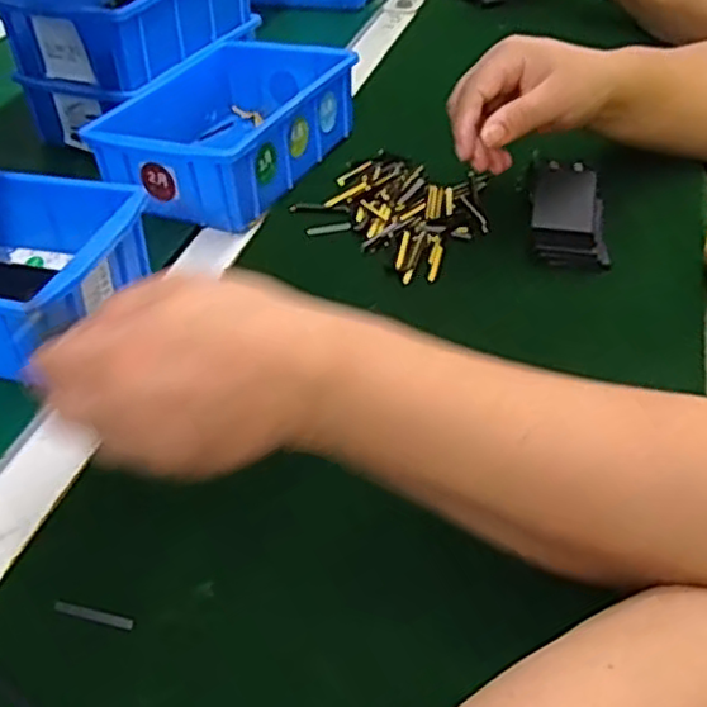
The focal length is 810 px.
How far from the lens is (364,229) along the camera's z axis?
1.853 feet

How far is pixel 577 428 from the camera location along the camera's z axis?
0.943 ft

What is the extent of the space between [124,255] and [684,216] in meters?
0.38

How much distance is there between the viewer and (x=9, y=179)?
51.4 centimetres

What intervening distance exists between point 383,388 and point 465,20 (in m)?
0.75

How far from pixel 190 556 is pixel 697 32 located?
71.4 cm

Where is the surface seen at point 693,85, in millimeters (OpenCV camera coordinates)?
(235, -185, 589)

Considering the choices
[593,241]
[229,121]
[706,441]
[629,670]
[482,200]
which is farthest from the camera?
[229,121]

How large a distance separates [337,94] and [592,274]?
0.834ft

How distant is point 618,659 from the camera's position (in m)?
0.25

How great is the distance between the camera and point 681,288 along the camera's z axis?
0.51 m

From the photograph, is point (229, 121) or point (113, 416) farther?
point (229, 121)

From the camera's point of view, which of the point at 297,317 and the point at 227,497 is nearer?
the point at 297,317

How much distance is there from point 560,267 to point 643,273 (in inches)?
2.03

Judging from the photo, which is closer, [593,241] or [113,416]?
[113,416]

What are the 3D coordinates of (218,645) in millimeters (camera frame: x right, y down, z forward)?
(-55, 119, 323)

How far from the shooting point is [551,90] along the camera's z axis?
520 mm

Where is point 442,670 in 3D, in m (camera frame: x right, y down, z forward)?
(0.034, 0.124, 0.314)

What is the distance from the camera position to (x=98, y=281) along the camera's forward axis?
47.1cm

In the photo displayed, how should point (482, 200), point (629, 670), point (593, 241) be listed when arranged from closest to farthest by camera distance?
point (629, 670) < point (593, 241) < point (482, 200)

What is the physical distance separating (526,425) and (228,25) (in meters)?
0.54

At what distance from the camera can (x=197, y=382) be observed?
299 mm

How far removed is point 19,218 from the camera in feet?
1.74
